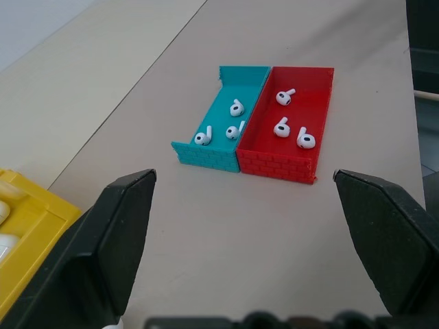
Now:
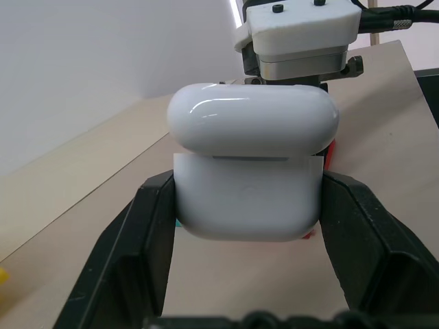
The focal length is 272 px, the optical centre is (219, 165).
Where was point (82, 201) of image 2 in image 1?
[100, 130]
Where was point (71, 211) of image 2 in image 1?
[94, 141]
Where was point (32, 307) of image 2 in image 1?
hidden
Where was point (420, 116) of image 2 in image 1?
[409, 65]
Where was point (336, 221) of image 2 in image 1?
on the gripper
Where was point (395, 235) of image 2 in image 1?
on the gripper
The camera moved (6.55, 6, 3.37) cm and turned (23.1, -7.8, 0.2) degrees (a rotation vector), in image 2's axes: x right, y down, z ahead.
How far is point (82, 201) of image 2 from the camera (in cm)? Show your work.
In image 1: (100, 130)
Lens distortion: small
With the camera's turn undone = (100, 130) rotated by (-23.1, 7.8, -0.2) degrees = (140, 241)
Shift in x = 140 − 82 = 58 px
Pixels from centre = 140 − 219 = -79 px
Depth = (focal length × move right − pixels from centre × move ahead) ÷ shift = (272 × 6.55 − (-79) × 3.37) ÷ 58 = (1781.6 − (-266.23)) ÷ 58 = 2047.83 ÷ 58 = 35.3 cm
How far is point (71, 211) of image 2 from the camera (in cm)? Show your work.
In image 1: (94, 141)
Lens distortion: small
With the camera's turn undone = (94, 141) rotated by (-23.1, 7.8, -0.2) degrees = (132, 253)
Shift in x = 132 − 71 = 61 px
Pixels from centre = 132 − 219 = -87 px
Depth = (focal length × move right − pixels from centre × move ahead) ÷ shift = (272 × 6.55 − (-87) × 3.37) ÷ 61 = (1781.6 − (-293.19)) ÷ 61 = 2074.79 ÷ 61 = 34.0 cm
